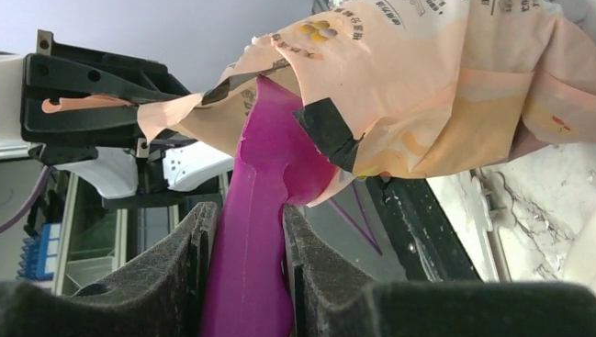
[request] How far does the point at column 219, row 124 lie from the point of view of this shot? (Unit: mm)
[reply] Around 229mm
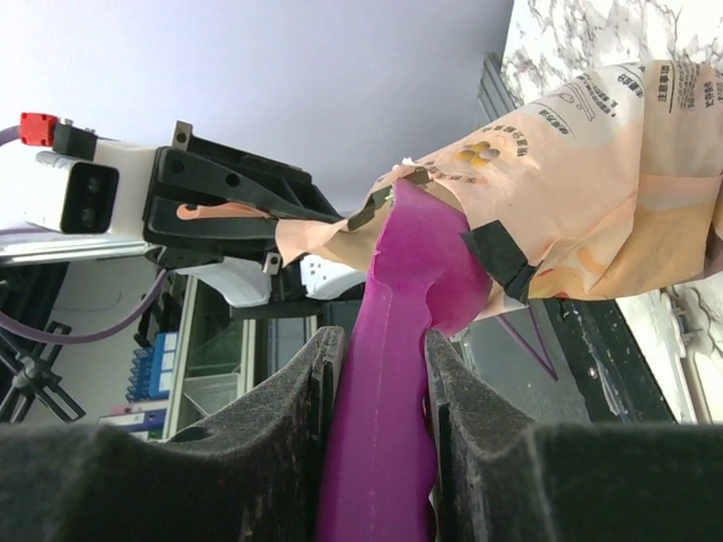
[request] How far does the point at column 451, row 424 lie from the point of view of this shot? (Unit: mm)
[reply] Around 76mm
